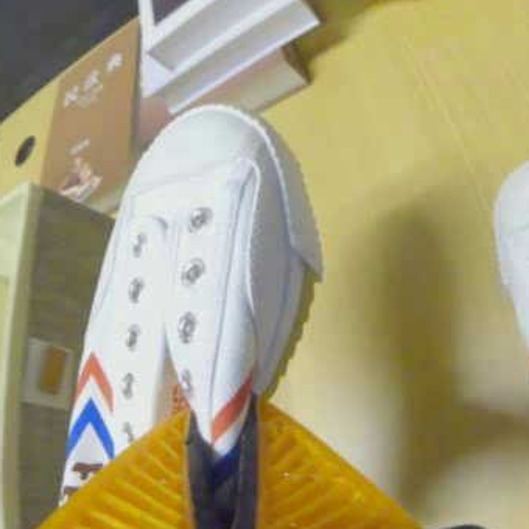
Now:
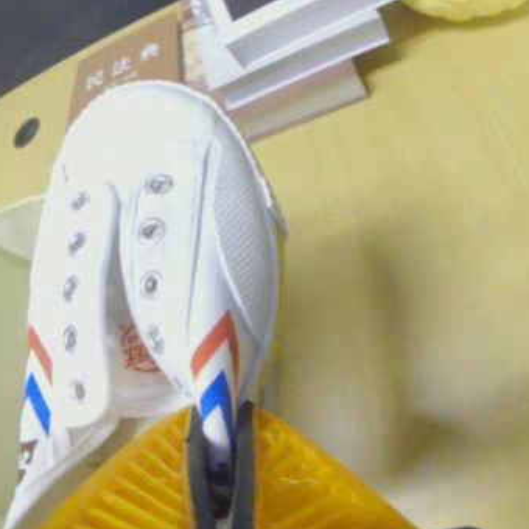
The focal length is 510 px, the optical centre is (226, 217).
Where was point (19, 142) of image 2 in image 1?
[18, 160]
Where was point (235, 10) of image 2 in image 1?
[159, 12]
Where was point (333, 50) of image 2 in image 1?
[261, 41]
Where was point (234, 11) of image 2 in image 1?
[157, 14]
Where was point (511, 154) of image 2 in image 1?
[456, 132]
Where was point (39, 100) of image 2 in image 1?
[34, 119]
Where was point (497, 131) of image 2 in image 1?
[441, 107]
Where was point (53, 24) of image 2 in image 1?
[48, 42]
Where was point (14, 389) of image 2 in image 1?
out of view
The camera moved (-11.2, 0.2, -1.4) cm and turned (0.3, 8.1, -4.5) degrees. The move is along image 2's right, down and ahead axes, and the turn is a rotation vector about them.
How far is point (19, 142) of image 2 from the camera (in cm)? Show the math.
In image 1: (18, 160)
Lens distortion: too large to triangulate
Estimated depth ≈ 76.0 cm
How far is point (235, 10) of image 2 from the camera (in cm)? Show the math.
In image 1: (159, 12)
Lens distortion: too large to triangulate
Estimated depth ≈ 43.3 cm
